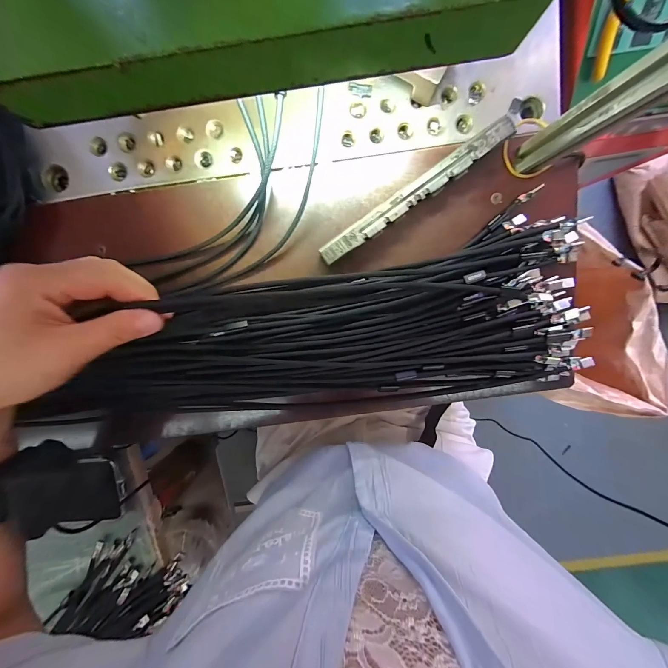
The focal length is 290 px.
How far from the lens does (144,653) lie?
0.195m

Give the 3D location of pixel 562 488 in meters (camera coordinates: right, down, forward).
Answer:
(0.419, 0.283, 0.532)

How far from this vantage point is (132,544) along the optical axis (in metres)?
0.344

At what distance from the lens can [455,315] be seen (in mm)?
247

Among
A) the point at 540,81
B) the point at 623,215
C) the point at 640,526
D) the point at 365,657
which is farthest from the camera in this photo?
the point at 623,215

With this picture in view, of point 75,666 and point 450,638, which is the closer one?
point 450,638

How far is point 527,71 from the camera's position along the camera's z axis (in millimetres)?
233

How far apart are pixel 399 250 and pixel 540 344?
14.6 cm

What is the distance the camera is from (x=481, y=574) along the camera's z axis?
0.195 metres

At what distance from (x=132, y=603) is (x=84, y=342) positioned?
1.215 ft

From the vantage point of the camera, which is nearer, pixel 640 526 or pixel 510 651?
pixel 510 651

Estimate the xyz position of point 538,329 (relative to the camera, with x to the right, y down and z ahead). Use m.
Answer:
(0.174, -0.004, 0.248)

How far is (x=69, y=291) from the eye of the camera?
0.535ft

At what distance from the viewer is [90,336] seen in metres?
0.172

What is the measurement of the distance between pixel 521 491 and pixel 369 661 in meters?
0.608

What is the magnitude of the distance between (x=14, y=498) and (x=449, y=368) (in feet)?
1.077

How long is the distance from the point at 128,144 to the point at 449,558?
41.1 cm

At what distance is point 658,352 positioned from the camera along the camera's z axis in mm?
526

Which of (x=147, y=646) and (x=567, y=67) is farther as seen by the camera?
(x=567, y=67)

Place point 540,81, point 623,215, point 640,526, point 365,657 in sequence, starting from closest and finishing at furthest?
point 365,657, point 540,81, point 640,526, point 623,215

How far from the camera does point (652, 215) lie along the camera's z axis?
3.191 feet

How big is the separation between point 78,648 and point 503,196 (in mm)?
462

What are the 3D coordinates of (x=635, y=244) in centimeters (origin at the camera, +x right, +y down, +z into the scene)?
(109.8, -32.5, 105.7)
